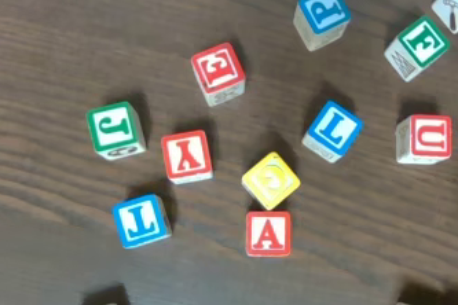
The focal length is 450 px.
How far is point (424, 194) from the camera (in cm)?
34.6
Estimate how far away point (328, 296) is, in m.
0.34
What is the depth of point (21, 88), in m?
0.33
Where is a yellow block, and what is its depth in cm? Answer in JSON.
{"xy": [270, 182], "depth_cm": 30.8}
